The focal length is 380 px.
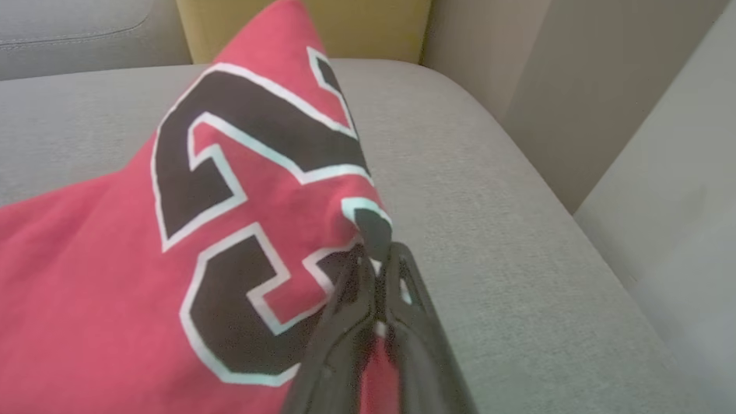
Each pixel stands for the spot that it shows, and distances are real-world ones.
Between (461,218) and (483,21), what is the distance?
282mm

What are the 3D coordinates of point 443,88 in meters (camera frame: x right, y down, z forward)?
(0.079, -0.124, 0.405)

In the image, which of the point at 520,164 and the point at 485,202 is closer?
the point at 485,202

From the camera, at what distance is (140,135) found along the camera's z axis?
0.921 ft

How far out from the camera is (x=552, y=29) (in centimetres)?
36.4

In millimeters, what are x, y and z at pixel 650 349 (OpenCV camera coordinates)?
(161, 81, 207)

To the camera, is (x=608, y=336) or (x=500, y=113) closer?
(x=608, y=336)

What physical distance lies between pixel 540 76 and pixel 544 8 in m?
0.069

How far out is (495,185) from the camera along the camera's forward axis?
293 millimetres

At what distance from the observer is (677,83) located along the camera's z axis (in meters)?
0.463

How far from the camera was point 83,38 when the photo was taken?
0.459 m

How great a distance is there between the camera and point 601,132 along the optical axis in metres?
0.495

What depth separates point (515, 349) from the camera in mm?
199

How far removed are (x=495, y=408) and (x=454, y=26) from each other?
450 millimetres

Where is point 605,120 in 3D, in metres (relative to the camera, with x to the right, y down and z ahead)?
(0.300, -0.110, 0.479)

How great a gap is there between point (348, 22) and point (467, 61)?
0.151m

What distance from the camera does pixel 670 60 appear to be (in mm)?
433

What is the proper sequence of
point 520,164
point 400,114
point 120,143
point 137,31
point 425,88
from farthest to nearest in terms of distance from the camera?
point 137,31, point 425,88, point 400,114, point 520,164, point 120,143

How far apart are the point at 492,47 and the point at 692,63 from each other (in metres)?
0.249

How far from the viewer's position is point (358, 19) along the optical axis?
0.469 m

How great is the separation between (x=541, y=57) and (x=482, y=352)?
1.027 ft

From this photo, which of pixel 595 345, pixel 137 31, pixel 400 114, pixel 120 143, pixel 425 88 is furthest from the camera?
pixel 137 31

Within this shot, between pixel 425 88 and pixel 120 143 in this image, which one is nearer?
pixel 120 143
